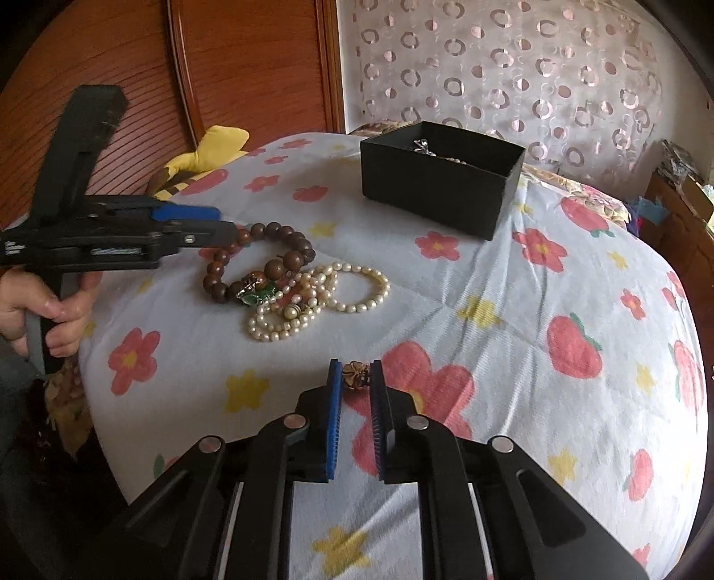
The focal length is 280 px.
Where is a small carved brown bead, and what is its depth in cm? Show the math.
Location: (357, 375)
Opposite edges: (355, 390), (356, 361)
Size in pixels = √((356 - 355)² + (390 - 361)²) = 29 px
Actual size ≈ 1.4 cm
Distance = focal length × actual size / size in pixels = 280 × 1.4 / 29 = 13.5 cm
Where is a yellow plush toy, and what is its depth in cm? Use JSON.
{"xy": [214, 143], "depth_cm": 52.3}
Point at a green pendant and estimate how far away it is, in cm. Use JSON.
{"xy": [261, 295], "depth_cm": 16.0}
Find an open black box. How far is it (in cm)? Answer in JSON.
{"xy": [437, 196], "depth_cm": 19.7}
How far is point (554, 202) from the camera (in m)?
0.248
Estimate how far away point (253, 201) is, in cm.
26.0
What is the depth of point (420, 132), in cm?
26.7
